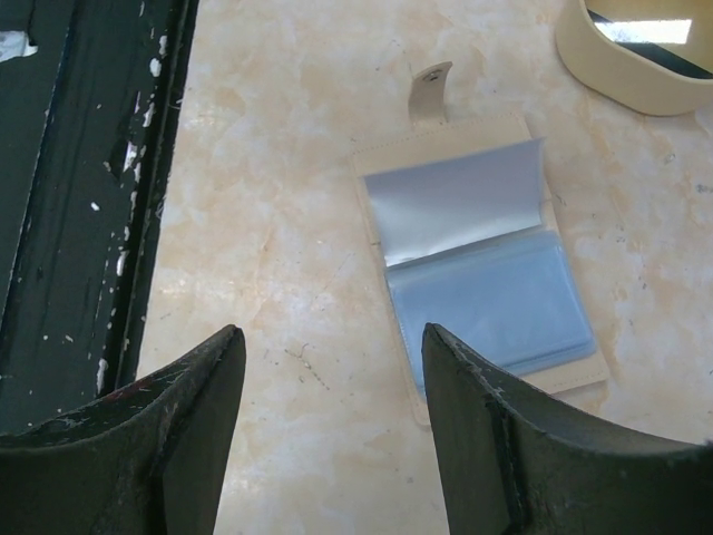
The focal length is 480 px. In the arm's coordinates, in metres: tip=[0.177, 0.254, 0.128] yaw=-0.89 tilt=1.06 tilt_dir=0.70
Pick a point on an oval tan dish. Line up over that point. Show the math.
Oval tan dish: at (642, 84)
Where the gripper would land: (341, 349)
Gap right in the image ≈ 0.166 m
Gap up in the image ≈ 0.143 m
Image right, in the arm's axes = (cos(yaw), sin(yaw)) = (cos(-0.89), sin(-0.89)) = (0.629, -0.777)
Image up, in the arm's axes = (-sin(yaw), cos(yaw)) = (0.777, 0.629)
Move = gap right × image right + gap up × image up = 0.166 × (0.629, -0.777) + 0.143 × (0.777, 0.629) = (0.216, -0.039) m
Target = tip + move = (0.177, 0.254) + (0.216, -0.039) = (0.393, 0.215) m
Length of the move = √(0.216² + (-0.039)²) = 0.219 m
Lined up to begin with (within 0.02 m)? 0.219 ≥ 0.02, so no
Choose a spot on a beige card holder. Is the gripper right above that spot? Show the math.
Beige card holder: at (441, 139)
Where the gripper would land: (341, 349)
Gap right in the image ≈ 0.058 m
Gap up in the image ≈ 0.121 m
Image right, in the arm's axes = (cos(yaw), sin(yaw)) = (cos(-0.89), sin(-0.89)) = (0.629, -0.777)
Image up, in the arm's axes = (-sin(yaw), cos(yaw)) = (0.777, 0.629)
Move = gap right × image right + gap up × image up = 0.058 × (0.629, -0.777) + 0.121 × (0.777, 0.629) = (0.130, 0.031) m
Target = tip + move = (0.177, 0.254) + (0.130, 0.031) = (0.307, 0.285) m
Length of the move = √(0.130² + 0.031²) = 0.134 m
Lined up (within 0.02 m)? 0.134 ≥ 0.02, so no
